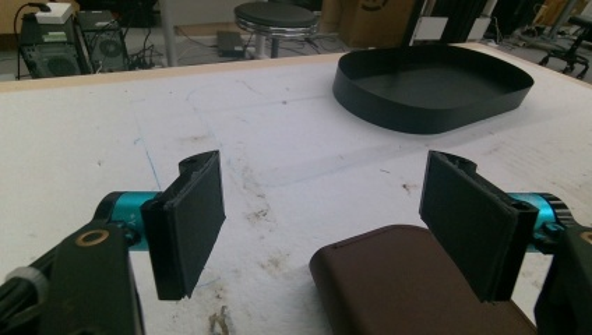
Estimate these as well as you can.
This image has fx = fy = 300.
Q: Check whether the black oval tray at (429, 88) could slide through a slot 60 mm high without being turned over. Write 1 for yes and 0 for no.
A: 1
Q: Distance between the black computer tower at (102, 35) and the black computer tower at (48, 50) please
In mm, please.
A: 270 mm
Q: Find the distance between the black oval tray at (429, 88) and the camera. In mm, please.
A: 409 mm
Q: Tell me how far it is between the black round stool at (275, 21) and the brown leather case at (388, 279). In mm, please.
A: 1040 mm
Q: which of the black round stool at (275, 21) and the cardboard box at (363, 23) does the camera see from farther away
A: The cardboard box
